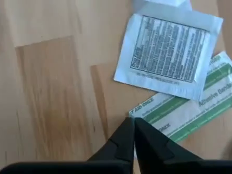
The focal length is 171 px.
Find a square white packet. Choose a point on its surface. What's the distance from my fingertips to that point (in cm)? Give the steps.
Where the fingertips would meet: pixel (136, 123), depth ≈ 10.9 cm
Square white packet: pixel (169, 50), depth ≈ 10.4 cm
Ahead = object depth - fingertip depth = 10.4 - 10.9 = -0.5 cm
Right of the fingertips ≈ 2.0 cm
Down from the fingertips ≈ -4.6 cm
Distance = √(ahead² + right² + down²) = √((-0.5)² + 2.0² + (-4.6)²) = 5.0 cm
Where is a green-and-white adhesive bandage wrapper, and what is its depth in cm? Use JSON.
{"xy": [195, 107], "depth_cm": 10.8}
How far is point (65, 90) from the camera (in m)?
0.10
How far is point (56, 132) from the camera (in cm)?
10.4
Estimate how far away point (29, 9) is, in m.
0.10
